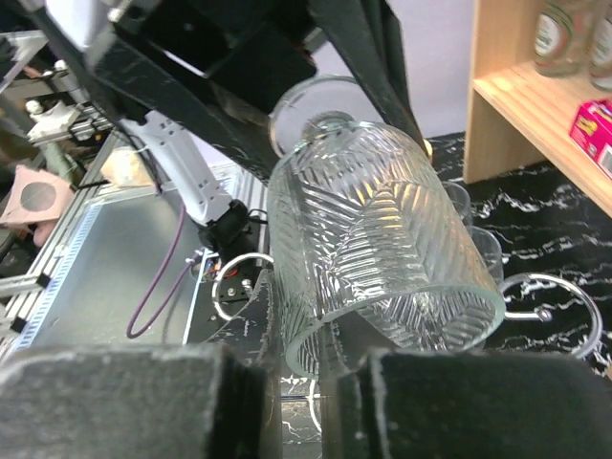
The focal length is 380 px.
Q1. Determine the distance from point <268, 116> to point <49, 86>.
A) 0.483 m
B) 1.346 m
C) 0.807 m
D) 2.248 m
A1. C

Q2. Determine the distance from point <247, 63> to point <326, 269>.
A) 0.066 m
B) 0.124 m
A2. B

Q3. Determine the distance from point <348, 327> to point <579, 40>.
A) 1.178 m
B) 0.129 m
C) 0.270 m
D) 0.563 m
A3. D

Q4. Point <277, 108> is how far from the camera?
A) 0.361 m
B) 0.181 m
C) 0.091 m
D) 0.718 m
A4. B

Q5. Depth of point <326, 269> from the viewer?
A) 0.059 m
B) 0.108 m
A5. B

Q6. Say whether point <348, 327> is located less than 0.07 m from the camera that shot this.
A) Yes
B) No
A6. B

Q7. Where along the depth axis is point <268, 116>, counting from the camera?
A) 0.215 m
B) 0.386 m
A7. A

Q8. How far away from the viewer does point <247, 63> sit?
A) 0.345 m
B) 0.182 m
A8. B

